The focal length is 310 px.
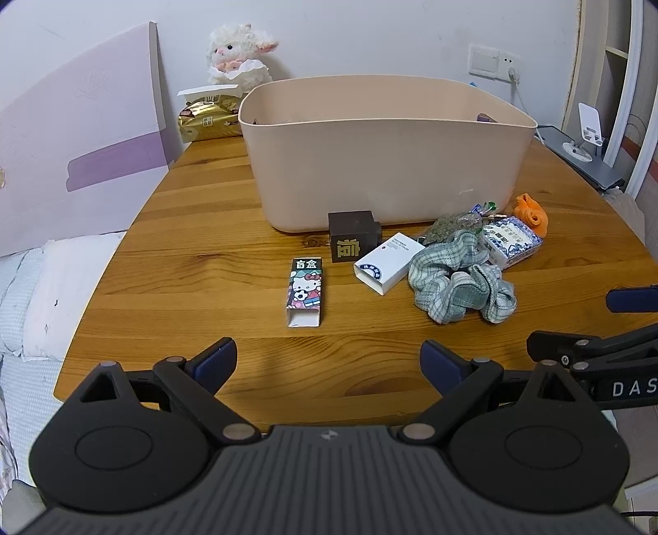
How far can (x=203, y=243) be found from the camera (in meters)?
0.30

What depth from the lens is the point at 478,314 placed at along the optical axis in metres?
0.22

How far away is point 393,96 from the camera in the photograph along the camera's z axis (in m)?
0.37

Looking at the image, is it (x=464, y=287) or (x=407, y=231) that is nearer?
(x=464, y=287)

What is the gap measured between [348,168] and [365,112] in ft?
0.67

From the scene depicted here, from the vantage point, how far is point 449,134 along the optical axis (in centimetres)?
21.9

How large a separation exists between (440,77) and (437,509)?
33.54 inches

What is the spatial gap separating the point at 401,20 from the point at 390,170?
1.964ft

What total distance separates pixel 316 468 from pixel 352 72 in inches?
30.85

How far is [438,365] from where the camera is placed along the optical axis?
0.12 m

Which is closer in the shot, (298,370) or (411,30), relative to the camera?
(298,370)

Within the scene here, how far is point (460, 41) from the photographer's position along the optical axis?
0.57 metres

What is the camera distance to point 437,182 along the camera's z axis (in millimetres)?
258

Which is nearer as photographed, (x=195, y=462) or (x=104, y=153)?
(x=195, y=462)

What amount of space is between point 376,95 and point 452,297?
311 mm

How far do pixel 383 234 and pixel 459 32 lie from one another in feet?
2.21

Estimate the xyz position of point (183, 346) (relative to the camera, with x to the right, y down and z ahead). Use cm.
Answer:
(-11.2, 6.0, 21.2)

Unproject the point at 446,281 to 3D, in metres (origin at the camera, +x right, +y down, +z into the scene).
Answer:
(0.085, 0.010, 0.211)

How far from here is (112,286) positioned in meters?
0.26

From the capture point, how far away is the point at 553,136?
64.3cm

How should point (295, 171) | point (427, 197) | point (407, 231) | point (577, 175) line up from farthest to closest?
point (577, 175)
point (407, 231)
point (427, 197)
point (295, 171)

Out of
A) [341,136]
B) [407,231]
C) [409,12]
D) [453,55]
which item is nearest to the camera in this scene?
[341,136]

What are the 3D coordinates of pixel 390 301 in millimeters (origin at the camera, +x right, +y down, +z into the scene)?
(48, 27, 237)
